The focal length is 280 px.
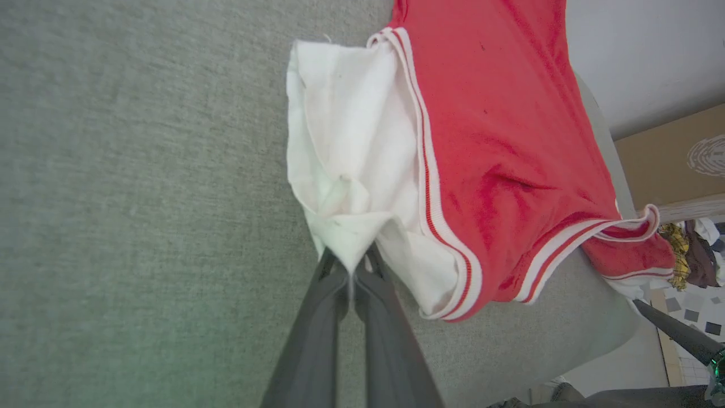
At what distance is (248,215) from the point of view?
0.352 ft

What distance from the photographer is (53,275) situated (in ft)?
0.249

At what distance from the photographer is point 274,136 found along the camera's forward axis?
4.58 inches

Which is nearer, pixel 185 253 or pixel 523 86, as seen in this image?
pixel 185 253

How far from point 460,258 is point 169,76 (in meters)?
0.144

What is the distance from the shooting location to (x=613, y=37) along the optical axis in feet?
1.972

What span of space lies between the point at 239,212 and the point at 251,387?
0.215 ft

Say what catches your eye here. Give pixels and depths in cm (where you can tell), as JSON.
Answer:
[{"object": "cardboard box", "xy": [673, 158], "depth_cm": 68.9}, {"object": "white sleeve", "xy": [352, 153]}]

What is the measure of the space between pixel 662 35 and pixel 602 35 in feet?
0.463

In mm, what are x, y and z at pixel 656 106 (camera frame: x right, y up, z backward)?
(897, 275, -803)

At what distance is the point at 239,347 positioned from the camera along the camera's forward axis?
10.2 centimetres

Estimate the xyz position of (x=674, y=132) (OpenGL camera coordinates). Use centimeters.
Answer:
(82.1, 16.9, -69.0)

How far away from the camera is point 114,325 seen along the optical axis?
8.3 cm

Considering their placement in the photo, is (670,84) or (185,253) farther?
(670,84)

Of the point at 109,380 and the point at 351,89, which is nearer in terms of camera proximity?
the point at 109,380

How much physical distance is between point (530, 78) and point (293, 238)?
260 millimetres

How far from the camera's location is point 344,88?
0.416ft

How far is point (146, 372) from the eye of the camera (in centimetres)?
8.6
